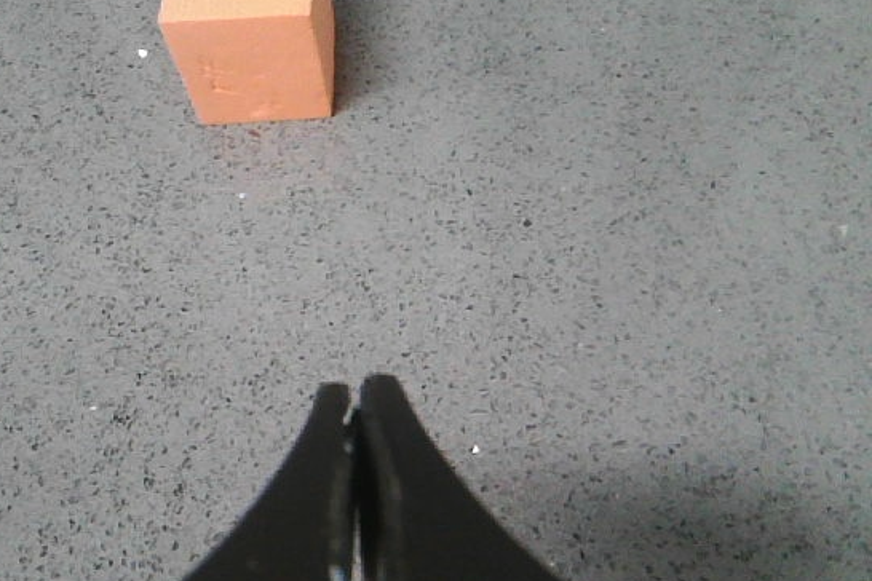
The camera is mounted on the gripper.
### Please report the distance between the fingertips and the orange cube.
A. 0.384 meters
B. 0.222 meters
B.

